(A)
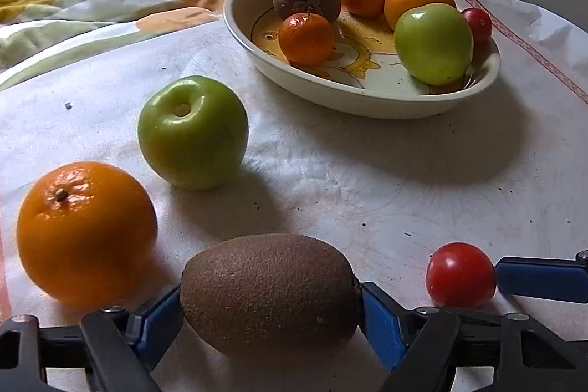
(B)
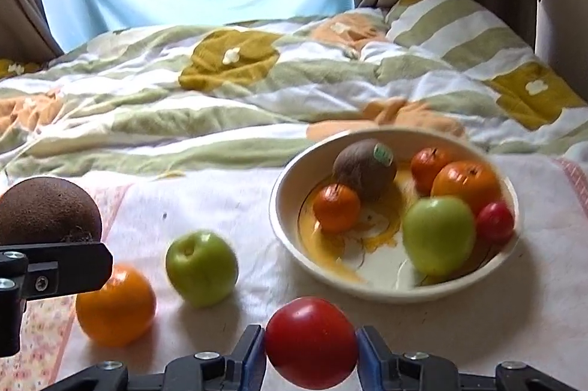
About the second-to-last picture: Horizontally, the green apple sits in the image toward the left.
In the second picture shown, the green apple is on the left.
